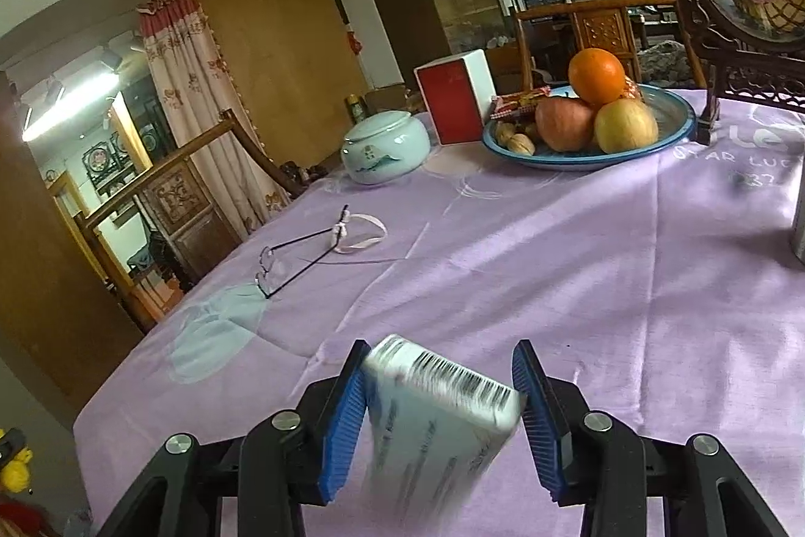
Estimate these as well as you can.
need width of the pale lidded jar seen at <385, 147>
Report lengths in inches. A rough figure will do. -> 5 in
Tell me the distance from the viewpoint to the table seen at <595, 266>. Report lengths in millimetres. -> 276 mm
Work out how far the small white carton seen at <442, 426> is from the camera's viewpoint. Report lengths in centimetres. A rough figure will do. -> 10 cm
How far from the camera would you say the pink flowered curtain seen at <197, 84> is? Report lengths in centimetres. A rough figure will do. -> 143 cm
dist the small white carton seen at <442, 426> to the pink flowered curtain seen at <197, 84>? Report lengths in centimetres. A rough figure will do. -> 202 cm
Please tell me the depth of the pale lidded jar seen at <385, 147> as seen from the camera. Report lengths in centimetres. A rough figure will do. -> 51 cm
